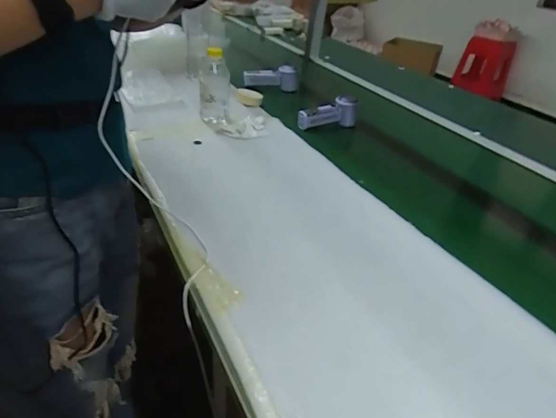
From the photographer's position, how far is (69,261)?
45.4 centimetres

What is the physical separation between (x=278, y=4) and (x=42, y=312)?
1627mm

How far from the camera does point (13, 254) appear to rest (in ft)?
1.34

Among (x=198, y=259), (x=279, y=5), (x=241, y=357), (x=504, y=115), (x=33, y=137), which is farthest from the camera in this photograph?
(x=504, y=115)

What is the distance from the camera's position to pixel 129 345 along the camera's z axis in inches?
31.11

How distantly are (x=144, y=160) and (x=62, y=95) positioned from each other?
0.33 m

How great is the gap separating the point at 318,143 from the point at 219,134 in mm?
306

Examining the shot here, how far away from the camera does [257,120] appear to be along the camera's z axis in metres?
0.83

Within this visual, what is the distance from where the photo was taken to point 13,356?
479mm

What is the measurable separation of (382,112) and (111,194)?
1167mm

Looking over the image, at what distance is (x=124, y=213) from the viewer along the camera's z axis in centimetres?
55.6

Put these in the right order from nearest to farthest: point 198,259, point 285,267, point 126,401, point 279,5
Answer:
1. point 198,259
2. point 285,267
3. point 126,401
4. point 279,5

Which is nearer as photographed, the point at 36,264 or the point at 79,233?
the point at 36,264

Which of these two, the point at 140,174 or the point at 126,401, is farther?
the point at 126,401

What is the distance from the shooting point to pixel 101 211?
1.623 ft

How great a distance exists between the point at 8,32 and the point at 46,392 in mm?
452

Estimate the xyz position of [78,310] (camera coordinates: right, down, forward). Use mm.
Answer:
(-258, 131, 490)

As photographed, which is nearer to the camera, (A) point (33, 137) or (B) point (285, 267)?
(A) point (33, 137)

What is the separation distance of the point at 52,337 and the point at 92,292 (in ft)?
0.24

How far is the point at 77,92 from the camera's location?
1.388 feet

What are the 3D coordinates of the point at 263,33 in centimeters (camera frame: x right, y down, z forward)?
(-6.3, -76.3, 164.7)

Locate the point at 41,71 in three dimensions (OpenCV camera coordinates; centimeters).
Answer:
(-22.4, -13.0, 35.9)

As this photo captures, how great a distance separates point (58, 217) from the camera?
1.413 feet
